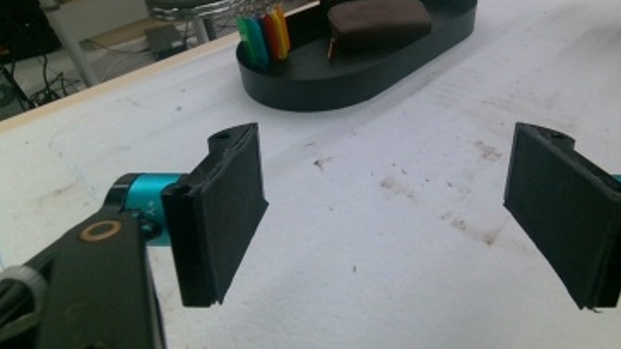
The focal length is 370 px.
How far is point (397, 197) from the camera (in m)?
0.23
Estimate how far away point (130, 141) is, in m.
0.29
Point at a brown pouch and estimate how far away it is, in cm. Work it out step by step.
Position in the image: (378, 21)
Opposite edges: (330, 28), (430, 17)
Apparent span = sqrt((430 - 330)^2 + (28 - 17)^2) = 101 px
True span ≈ 10.6 cm
Depth = focal length * true span / apparent span = 370 * 10.6 / 101 = 38.8 cm
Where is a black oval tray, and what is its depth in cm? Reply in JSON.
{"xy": [418, 43], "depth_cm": 34.0}
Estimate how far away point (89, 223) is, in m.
0.07
